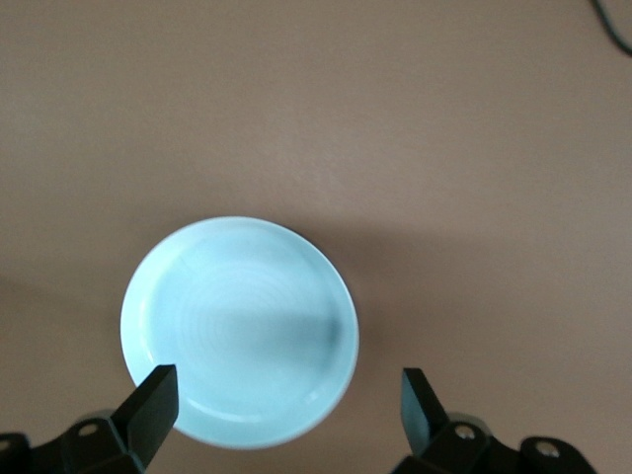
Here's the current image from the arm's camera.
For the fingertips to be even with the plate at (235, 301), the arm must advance 143 millimetres.
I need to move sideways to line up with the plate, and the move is 54 millimetres left.
